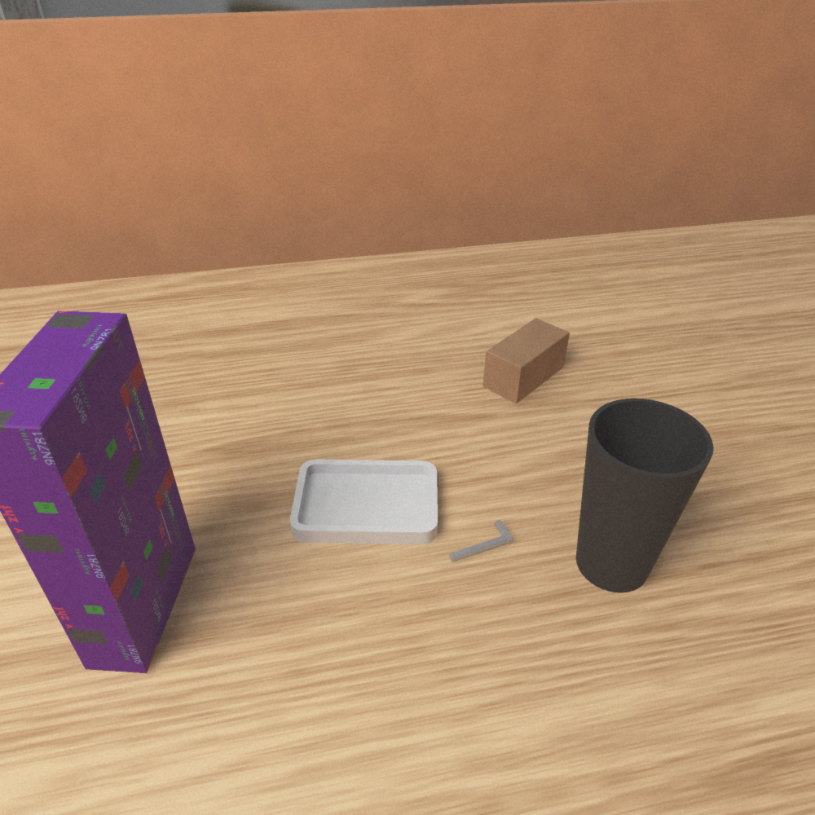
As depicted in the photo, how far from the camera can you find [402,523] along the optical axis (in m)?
0.481

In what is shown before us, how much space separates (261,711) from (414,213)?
0.686 m

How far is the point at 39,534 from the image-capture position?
1.054 feet

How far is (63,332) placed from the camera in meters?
0.335

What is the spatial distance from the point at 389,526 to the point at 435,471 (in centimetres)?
6.4

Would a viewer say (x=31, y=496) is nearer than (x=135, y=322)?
Yes

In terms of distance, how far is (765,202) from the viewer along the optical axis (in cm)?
101.2

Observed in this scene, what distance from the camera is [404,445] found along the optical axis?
1.804 feet

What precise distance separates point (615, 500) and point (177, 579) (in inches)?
10.78

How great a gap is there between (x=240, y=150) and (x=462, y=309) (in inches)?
13.42

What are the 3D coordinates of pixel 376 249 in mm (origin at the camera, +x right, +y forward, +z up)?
(-43, 930, 214)

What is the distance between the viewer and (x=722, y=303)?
0.727 meters

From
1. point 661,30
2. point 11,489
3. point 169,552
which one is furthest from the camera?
point 661,30

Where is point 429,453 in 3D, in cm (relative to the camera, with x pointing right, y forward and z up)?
(1.8, 54.2, -3.6)

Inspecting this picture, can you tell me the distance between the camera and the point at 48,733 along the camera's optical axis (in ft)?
1.209

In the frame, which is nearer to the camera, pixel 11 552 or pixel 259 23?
pixel 11 552

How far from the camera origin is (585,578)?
449 mm

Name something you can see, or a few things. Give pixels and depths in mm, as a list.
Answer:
- tray (365, 502): 497 mm
- box (525, 359): 575 mm
